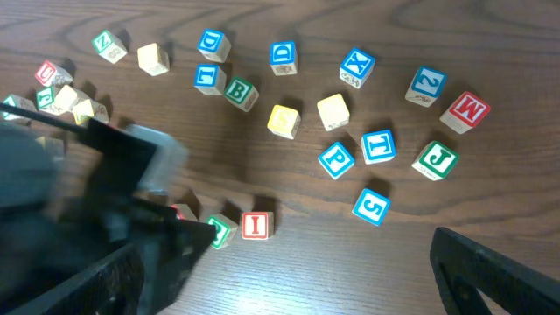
How far do the fingertips need to slide left or right to match up with the block near (464, 115)? Roughly is fine.
Answer:
Around 20 cm right.
In this image, is the blue-framed cube near (372, 205) less than 13 cm from the tips of the fingers? Return a boolean.
Answer:
False
Say the depth of the block near (464, 115). Roughly is fine.
Answer:
The camera is 30 cm from the block near (464, 115).
